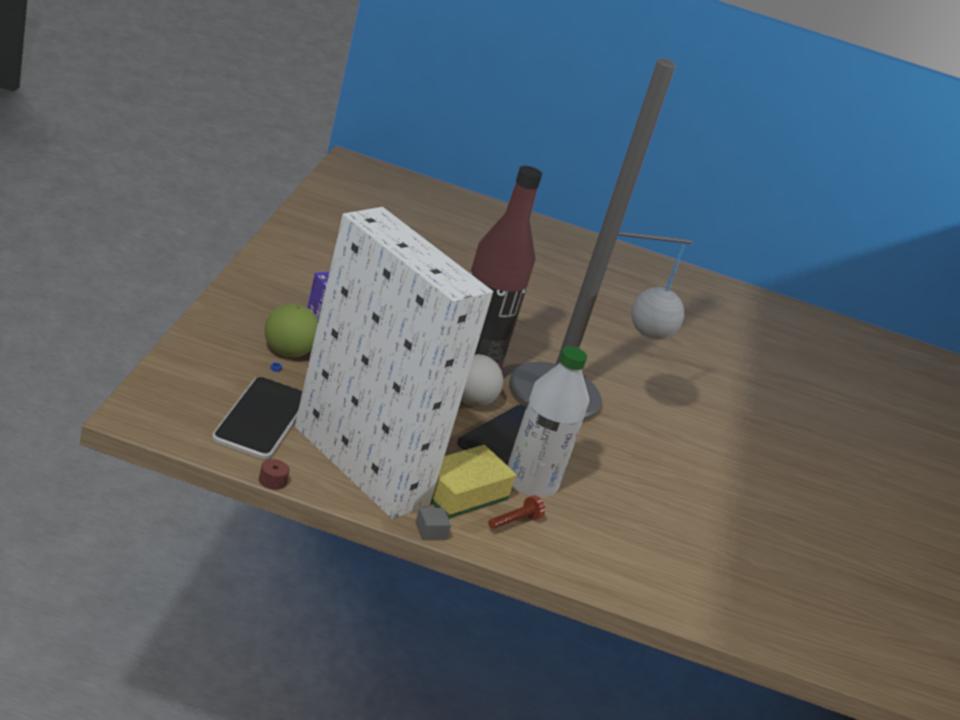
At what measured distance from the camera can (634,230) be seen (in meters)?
2.36

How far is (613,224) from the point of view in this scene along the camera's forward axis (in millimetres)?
1768

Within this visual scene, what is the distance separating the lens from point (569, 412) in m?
1.65

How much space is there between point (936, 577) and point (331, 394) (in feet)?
2.59

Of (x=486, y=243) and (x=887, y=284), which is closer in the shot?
(x=486, y=243)

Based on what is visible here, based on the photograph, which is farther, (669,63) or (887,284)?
(887,284)

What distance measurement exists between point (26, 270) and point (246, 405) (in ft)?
5.20

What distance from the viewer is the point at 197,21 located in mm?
4577

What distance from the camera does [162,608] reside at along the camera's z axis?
7.727ft

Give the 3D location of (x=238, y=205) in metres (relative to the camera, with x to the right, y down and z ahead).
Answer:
(-0.608, -0.389, 3.601)

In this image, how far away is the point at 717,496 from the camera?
1.81 m

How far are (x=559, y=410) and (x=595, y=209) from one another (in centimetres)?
78.3

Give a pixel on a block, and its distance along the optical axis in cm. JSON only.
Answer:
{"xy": [433, 524], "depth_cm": 158.3}

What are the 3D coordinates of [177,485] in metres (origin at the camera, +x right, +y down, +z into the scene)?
(-0.556, 0.231, 2.627)

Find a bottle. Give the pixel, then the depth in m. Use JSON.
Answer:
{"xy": [550, 426], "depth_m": 1.661}

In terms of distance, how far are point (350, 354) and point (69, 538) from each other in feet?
3.45

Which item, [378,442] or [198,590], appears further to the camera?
[198,590]

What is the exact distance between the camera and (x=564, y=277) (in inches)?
87.17

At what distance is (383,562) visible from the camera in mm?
2592
